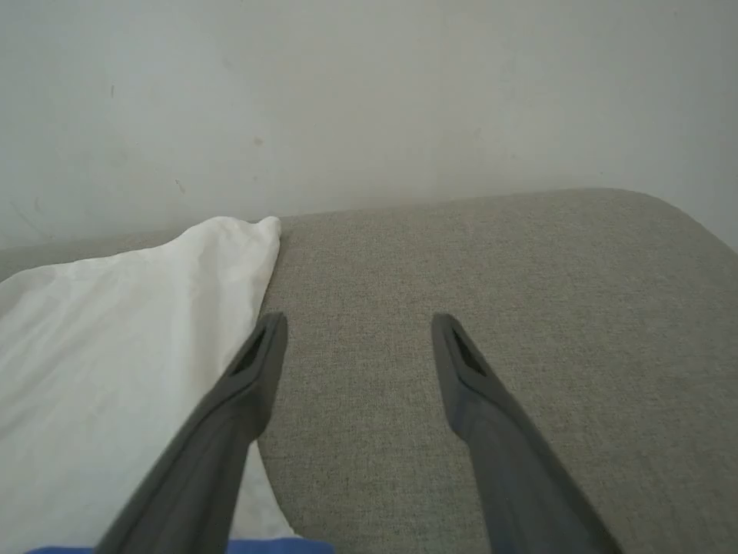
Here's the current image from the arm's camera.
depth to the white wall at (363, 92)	430 millimeters.
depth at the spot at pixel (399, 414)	200 millimeters.
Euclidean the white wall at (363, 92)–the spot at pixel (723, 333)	387 millimeters.
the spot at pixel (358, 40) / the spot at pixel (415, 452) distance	394 millimeters.
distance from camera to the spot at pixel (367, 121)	451 millimeters.
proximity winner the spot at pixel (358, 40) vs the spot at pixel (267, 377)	The spot at pixel (267, 377).
